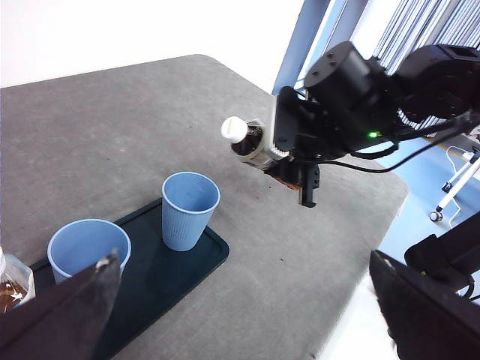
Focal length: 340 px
Prompt: Which way should the tray at (160, 275) slide to reach the nearer side edge of the photo, right or left?
A. right
B. left
Response: B.

Prompt: If I pad the canvas so the tray at (160, 275) ends up centred, which side needs the extra padding, left or right?
A. left
B. right
Response: A.

